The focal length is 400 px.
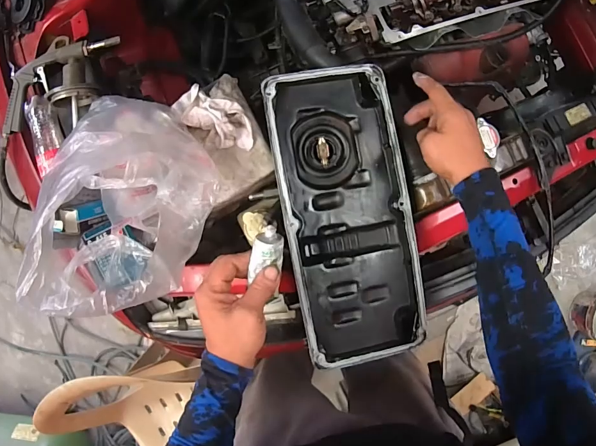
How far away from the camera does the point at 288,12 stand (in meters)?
0.543

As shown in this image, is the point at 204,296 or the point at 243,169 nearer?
the point at 204,296

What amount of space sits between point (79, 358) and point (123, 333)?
235mm

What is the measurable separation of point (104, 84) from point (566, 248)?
1648 mm

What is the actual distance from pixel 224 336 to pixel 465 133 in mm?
334

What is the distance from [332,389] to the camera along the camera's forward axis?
127.9 centimetres

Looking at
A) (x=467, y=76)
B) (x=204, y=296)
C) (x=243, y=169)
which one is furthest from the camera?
(x=467, y=76)

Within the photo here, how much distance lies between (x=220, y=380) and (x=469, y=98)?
66.6 centimetres

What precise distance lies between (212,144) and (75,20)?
325mm

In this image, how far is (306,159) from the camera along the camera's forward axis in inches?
21.81

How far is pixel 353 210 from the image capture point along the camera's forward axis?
21.21 inches

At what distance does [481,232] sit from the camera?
395 mm

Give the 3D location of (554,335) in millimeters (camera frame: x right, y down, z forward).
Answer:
(264, 120, 332)

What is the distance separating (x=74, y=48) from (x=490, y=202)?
1.937 feet

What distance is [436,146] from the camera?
1.354 ft

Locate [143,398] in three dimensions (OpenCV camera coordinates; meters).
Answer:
(-0.412, 0.465, 0.914)

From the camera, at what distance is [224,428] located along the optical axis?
367 millimetres

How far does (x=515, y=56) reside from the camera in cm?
65.5

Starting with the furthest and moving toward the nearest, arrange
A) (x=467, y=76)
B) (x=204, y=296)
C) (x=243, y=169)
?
(x=467, y=76)
(x=243, y=169)
(x=204, y=296)

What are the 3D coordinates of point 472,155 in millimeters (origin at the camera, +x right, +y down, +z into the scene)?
(189, -73, 393)

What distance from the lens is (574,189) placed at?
26.90 inches
